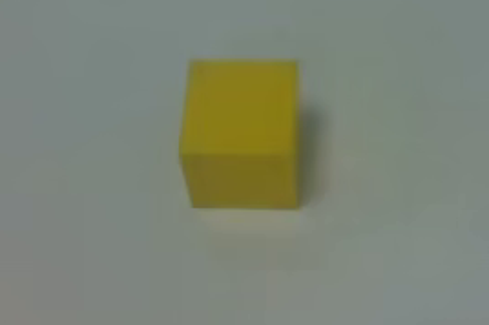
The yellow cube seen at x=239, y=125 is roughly 0.041 metres across.
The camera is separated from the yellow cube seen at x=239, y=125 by 0.385 metres.
